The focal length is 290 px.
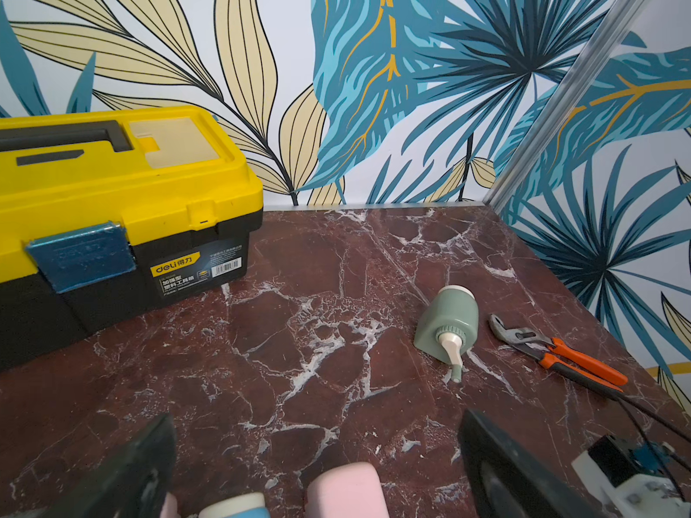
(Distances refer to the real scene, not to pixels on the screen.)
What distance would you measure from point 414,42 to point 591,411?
1.893ft

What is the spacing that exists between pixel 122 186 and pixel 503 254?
664mm

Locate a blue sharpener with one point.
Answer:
(234, 504)

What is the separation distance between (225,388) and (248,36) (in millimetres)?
430

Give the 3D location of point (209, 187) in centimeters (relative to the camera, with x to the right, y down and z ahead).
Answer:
(-14.1, -6.9, 28.7)

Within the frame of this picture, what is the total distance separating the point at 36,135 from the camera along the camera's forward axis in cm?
25.0

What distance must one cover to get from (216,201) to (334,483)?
26.4 cm

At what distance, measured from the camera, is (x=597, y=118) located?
0.611 metres

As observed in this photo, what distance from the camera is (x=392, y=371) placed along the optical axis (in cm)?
39.9

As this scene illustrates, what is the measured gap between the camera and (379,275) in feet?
1.665

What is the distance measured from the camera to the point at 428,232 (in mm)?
628

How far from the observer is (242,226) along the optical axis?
0.335 meters

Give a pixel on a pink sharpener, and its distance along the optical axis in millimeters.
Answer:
[345,487], 233 millimeters

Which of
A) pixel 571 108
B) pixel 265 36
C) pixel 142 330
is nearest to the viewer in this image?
pixel 142 330

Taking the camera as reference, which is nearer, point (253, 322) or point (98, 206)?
point (98, 206)

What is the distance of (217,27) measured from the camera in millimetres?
364

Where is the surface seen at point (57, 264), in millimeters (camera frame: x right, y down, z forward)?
(-242, 4, 221)

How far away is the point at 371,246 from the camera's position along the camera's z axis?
21.71 inches

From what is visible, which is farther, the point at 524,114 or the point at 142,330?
the point at 524,114
